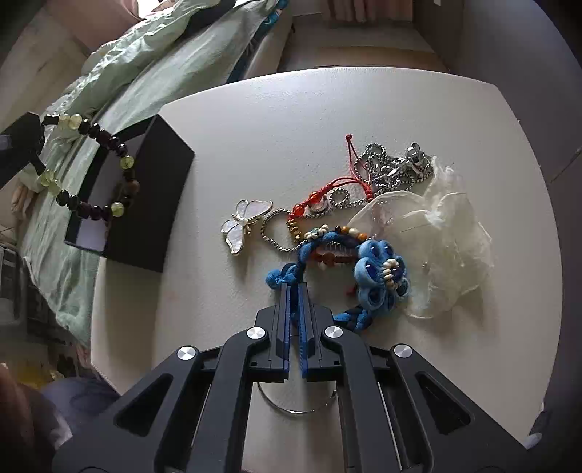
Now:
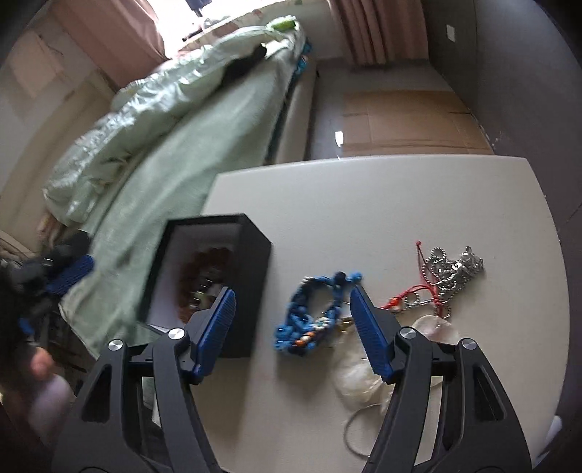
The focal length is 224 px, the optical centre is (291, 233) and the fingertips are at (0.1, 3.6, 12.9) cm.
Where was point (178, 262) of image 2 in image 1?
[107, 184]
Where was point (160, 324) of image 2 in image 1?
[87, 245]
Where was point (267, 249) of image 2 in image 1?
[187, 156]
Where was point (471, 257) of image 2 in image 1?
[419, 153]
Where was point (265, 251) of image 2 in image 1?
[184, 158]
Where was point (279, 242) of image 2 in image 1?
[200, 152]
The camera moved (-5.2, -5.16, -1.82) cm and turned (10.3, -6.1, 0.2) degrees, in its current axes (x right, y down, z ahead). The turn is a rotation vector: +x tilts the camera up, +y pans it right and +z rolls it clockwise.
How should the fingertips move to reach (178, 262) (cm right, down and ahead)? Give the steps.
In image 1: (107, 184)
Lens distortion: too large to triangulate
Depth: about 22.6 cm
Right of the camera: about -12.6 cm
Down from the camera: about 3.2 cm
Offset = (right, down, depth) - fingertips = (-12.6, 3.2, 22.6) - (0.1, 3.6, 12.9) = (-12.7, -0.4, 9.7) cm
Would the fingertips close on that exact spot? no
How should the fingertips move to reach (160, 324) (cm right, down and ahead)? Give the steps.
In image 1: (87, 245)
Lens distortion: too large to triangulate
Depth: about 18.8 cm
Right of the camera: about -13.5 cm
Down from the camera: about 9.4 cm
Offset = (right, down, depth) - fingertips = (-13.5, 9.4, 18.8) - (0.1, 3.6, 12.9) = (-13.6, 5.8, 5.9) cm
Would the fingertips close on that exact spot? no
